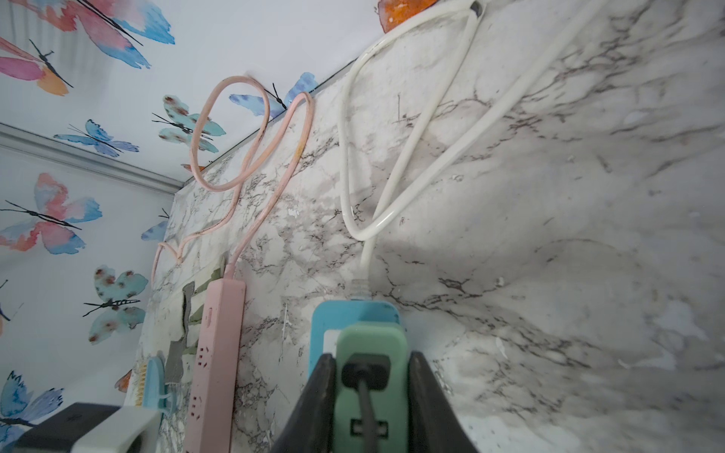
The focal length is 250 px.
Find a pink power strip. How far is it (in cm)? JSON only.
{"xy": [207, 438], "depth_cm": 23.3}
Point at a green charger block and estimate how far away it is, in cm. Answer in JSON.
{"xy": [366, 337], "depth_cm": 8.2}
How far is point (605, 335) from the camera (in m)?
0.10
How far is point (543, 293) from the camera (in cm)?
11.8
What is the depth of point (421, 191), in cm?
17.2
